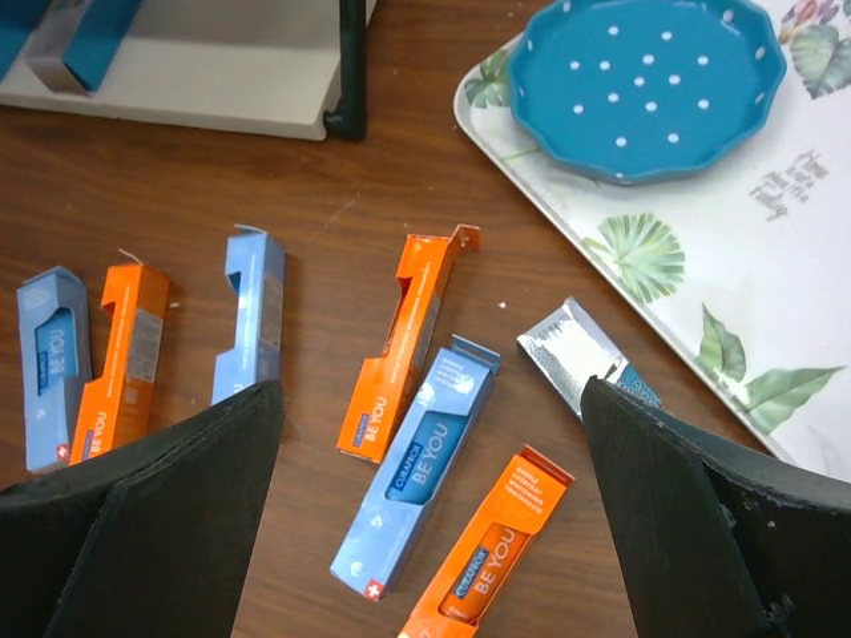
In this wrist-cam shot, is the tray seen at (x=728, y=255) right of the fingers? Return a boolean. True
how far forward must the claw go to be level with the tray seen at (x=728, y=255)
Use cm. 18.6 centimeters along the approach axis.
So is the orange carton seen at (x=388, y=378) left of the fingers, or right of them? left
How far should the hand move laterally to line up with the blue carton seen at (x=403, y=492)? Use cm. Roughly 1.9 centimeters left.
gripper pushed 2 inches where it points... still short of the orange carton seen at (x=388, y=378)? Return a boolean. True
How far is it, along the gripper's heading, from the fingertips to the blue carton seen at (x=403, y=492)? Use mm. 49 millimeters.
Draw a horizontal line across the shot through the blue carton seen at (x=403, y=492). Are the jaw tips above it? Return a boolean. True.
